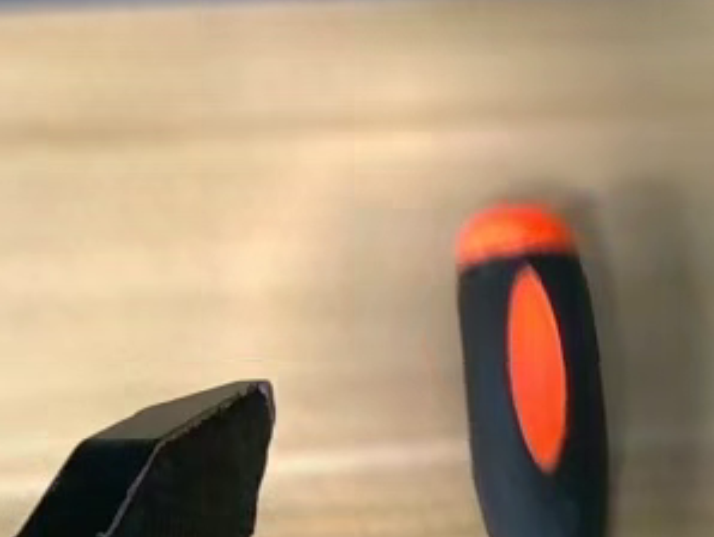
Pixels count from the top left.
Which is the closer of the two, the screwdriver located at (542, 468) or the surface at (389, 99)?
screwdriver located at (542, 468)
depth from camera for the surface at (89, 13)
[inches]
8.4
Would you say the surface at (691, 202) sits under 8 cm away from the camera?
no
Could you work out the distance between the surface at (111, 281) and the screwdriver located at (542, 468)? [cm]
9.2
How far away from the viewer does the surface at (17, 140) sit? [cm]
20.4
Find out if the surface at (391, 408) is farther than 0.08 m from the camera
yes
